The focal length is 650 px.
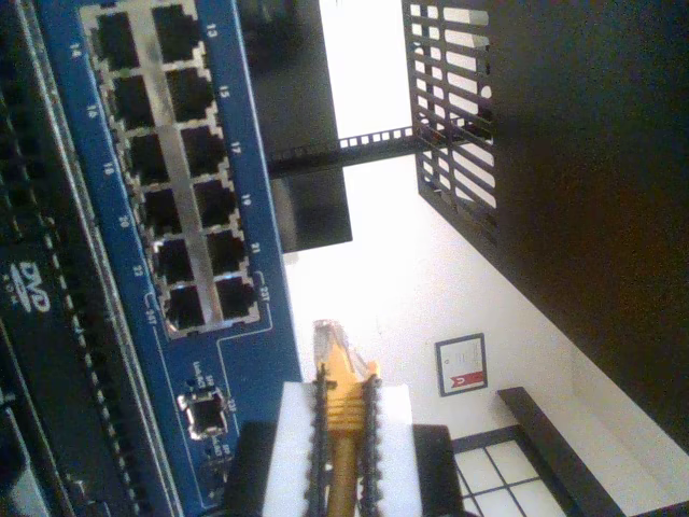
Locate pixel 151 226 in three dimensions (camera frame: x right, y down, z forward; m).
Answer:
(-0.052, -0.008, 0.170)

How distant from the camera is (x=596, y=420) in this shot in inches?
126.97

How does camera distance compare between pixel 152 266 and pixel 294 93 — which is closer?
pixel 152 266

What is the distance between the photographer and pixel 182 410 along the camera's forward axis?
190 mm

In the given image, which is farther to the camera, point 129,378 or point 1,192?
point 129,378

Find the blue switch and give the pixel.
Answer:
(264, 324)

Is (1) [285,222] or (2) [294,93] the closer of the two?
(2) [294,93]

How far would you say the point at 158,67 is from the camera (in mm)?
155

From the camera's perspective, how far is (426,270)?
307.1 cm

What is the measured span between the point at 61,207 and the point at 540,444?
319.3cm

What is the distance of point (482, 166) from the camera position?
43.5cm

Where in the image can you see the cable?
[342, 425]

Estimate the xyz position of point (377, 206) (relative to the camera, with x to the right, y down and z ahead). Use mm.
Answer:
(113, -229, 2993)

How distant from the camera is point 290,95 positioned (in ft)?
7.850

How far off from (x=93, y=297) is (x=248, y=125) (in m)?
0.057

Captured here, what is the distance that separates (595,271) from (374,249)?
2720mm

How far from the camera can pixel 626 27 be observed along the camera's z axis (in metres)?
0.256

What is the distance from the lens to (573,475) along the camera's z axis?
295.5cm

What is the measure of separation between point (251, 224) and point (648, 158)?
168mm
